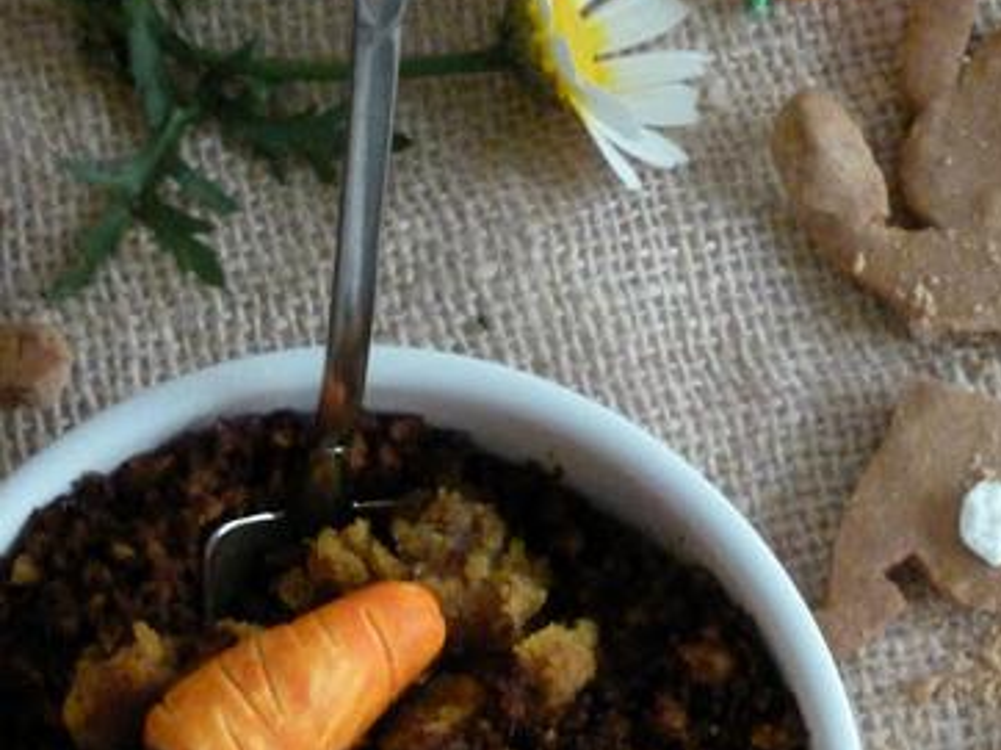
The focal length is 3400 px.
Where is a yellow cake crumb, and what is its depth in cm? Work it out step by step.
Position in the image: (117, 690)
Edges: (76, 745), (161, 637)
Size in the image = √((161 − 76)² + (745 − 637)²) = 137 px
True size ≈ 1.5 cm
Depth = focal length × true size ÷ size in the image = 3400 × 1.5 ÷ 137 = 37.2 cm
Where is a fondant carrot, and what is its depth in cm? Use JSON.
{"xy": [280, 712], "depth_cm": 36.4}
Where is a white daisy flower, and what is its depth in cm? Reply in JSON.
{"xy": [601, 29], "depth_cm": 43.7}
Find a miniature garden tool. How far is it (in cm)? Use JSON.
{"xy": [369, 134], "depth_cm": 35.5}
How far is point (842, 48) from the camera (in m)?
0.445
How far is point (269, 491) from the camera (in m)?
0.385
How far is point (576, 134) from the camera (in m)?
0.438
